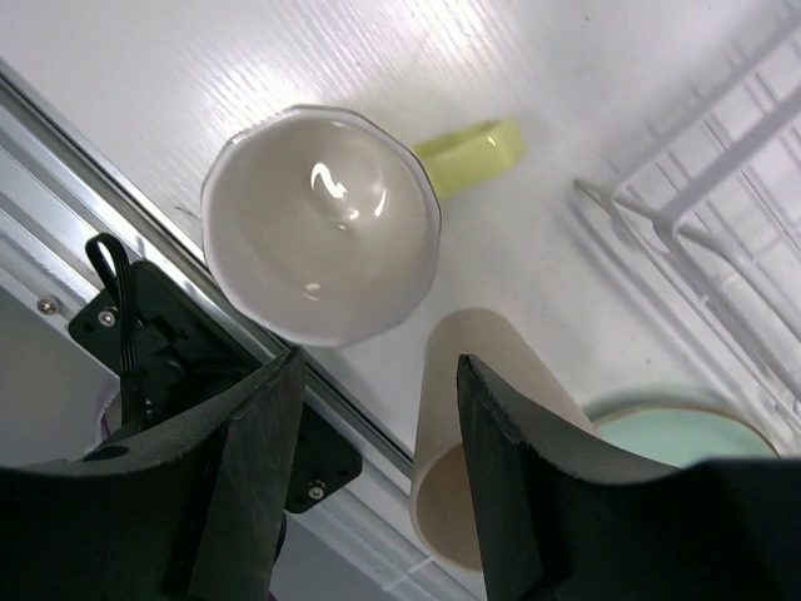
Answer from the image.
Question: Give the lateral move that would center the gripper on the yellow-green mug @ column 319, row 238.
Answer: Left by 41 mm

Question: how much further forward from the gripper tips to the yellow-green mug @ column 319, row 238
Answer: 125 mm

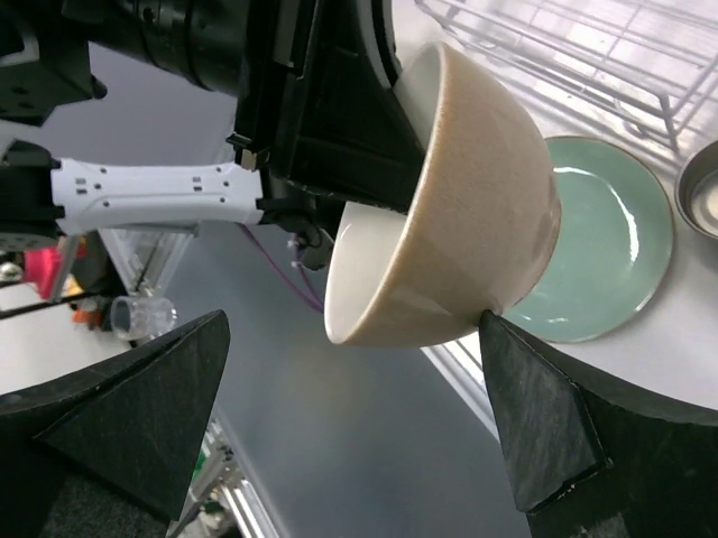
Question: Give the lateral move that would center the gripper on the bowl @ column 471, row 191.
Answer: Right by 34 mm

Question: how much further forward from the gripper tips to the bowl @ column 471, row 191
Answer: 12 mm

